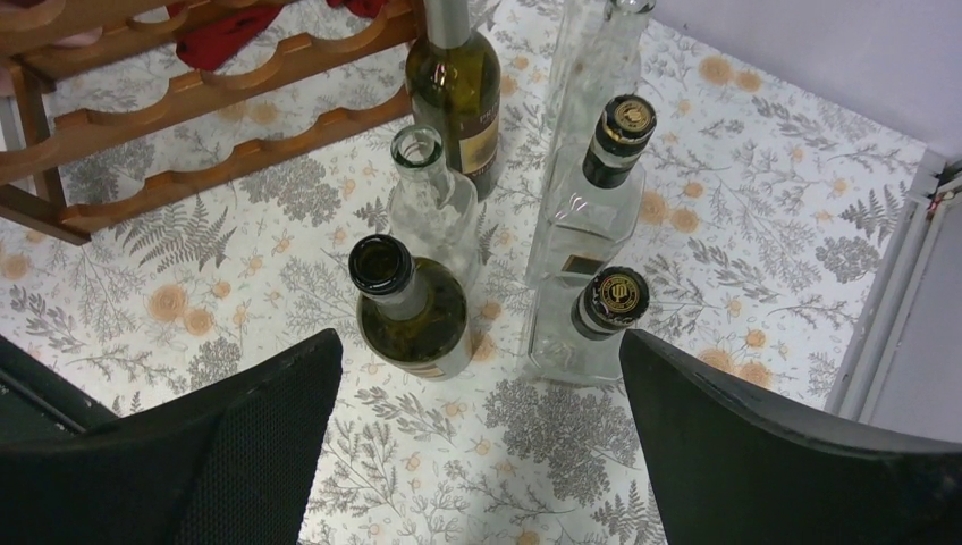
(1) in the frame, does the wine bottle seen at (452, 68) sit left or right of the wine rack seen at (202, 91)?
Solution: Right.
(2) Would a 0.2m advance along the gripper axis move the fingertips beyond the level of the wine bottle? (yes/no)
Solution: No.
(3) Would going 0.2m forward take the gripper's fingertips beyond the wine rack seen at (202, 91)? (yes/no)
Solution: No.
